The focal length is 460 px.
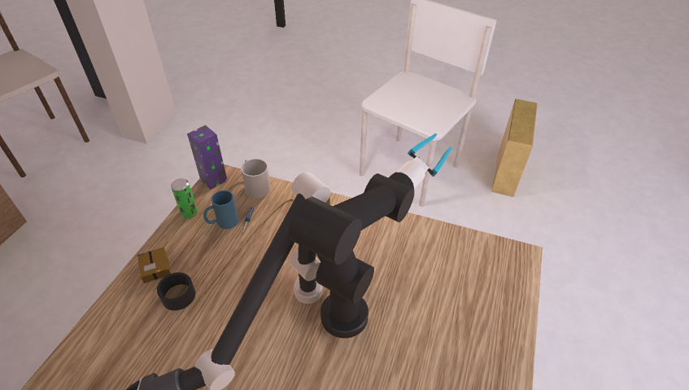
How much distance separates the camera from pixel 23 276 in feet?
6.802

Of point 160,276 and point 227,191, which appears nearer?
point 160,276

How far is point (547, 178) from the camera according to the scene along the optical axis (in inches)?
100.64

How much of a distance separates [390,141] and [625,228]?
1308 mm

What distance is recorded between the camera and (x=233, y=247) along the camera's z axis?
1.407 meters

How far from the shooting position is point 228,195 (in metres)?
1.435

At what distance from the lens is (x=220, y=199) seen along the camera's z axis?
1.443 metres

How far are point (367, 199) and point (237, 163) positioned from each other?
68.32 inches

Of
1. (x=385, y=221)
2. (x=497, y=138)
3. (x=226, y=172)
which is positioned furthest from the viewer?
(x=497, y=138)

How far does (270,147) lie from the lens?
8.930ft

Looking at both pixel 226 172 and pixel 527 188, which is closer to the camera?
pixel 226 172

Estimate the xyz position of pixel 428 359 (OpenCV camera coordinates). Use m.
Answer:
(0.210, 0.411, 1.162)

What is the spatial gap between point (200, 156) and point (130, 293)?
460 mm

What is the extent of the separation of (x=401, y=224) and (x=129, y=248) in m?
1.399

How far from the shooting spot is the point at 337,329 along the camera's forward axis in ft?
3.870

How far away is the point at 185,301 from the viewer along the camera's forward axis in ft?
4.088

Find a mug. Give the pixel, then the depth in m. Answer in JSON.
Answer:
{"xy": [256, 182], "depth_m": 1.504}

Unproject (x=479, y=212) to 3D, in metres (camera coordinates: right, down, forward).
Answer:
(0.690, 0.087, 2.375)
